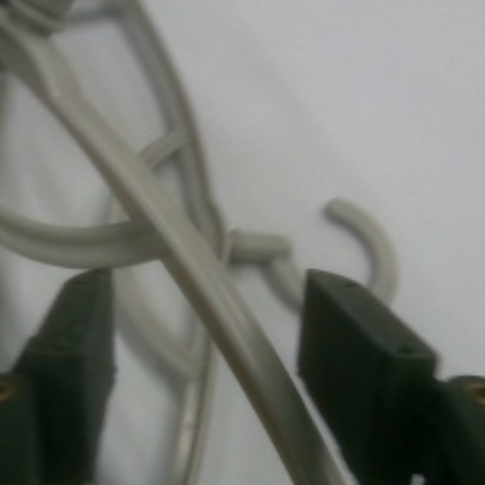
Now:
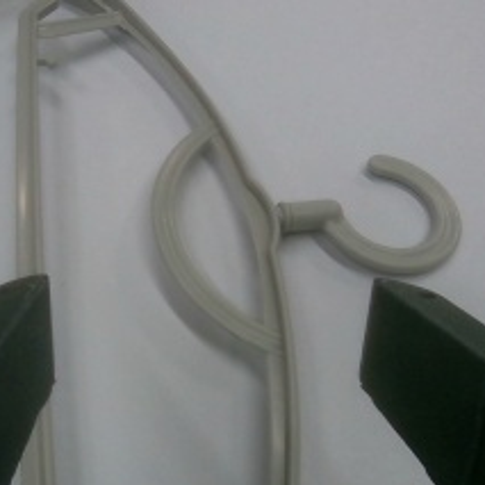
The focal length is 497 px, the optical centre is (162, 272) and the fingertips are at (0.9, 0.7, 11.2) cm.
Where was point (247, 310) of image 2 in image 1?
[179, 332]
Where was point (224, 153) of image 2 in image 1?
[192, 165]
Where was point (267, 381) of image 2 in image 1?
[184, 407]
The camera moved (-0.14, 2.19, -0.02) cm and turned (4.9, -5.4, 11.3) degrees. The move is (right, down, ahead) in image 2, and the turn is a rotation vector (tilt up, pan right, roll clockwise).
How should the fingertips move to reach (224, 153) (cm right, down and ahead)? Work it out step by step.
Match in image 1: (192, 165)
Lens distortion: small
Corrected for the turn = (192, 165) rotated by (-4.9, 5.4, -11.3) degrees = (221, 200)
Shift in y = 200 - 153 = 47 px
Pixels from centre = 200 - 272 = -72 px
Depth = (focal length * move down - pixels from centre * move ahead) / shift = (497 * 2.19 - (-72) * (-0.02)) / 47 = (1088.43 - 1.44) / 47 = 1086.99 / 47 = 23.1 cm
Right of the camera = (x - centre x) * depth / focal length = (224 - 162) * 23.1 / 497 = 2.9 cm
Down from the camera = (y - centre y) * depth / focal length = (153 - 272) * 23.1 / 497 = -5.5 cm
Offset = (right, down, depth) - fingertips = (2.9, -5.5, 23.1) - (0.9, 0.7, 11.2) = (2.0, -6.2, 11.9) cm
Between the fingers? no
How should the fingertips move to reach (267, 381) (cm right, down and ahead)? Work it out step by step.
Match in image 1: (184, 407)
Lens distortion: small
Corrected for the turn = (184, 407) rotated by (-4.9, 5.4, -11.3) degrees = (264, 443)
Shift in y = 443 - 381 = 62 px
Pixels from centre = 443 - 272 = 171 px
Depth = (focal length * move down - pixels from centre * move ahead) / shift = (497 * 2.19 - 171 * (-0.02)) / 62 = (1088.43 - (-3.42)) / 62 = 1091.85 / 62 = 17.6 cm
Right of the camera = (x - centre x) * depth / focal length = (267 - 162) * 17.6 / 497 = 3.7 cm
Down from the camera = (y - centre y) * depth / focal length = (381 - 272) * 17.6 / 497 = 3.9 cm
Offset = (right, down, depth) - fingertips = (3.7, 3.9, 17.6) - (0.9, 0.7, 11.2) = (2.8, 3.2, 6.4) cm
Between the fingers? no
